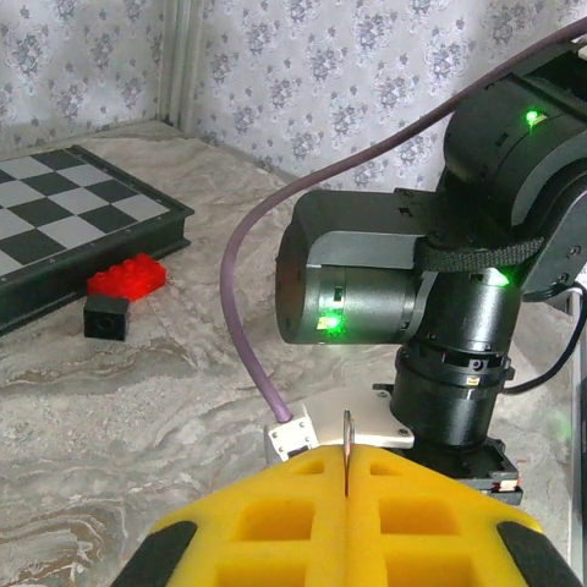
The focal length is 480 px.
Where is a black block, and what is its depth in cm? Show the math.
Pixel: (104, 312)
Endpoints: (83, 315), (127, 319)
Size in pixels = √((127 - 83)² + (319 - 315)²) = 44 px
Real size ≈ 3.3 cm
Distance = focal length × real size / size in pixels = 480 × 3.3 / 44 = 36.0 cm
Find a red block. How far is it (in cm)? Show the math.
Pixel: (131, 280)
Endpoints: (118, 264), (134, 300)
Size in pixels = √((134 - 118)² + (300 - 264)²) = 39 px
Real size ≈ 3.6 cm
Distance = focal length × real size / size in pixels = 480 × 3.6 / 39 = 44.3 cm
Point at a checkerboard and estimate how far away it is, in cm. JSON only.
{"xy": [20, 217], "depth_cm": 42.1}
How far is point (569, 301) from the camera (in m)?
0.696
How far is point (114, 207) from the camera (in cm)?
47.4
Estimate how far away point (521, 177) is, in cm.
18.5
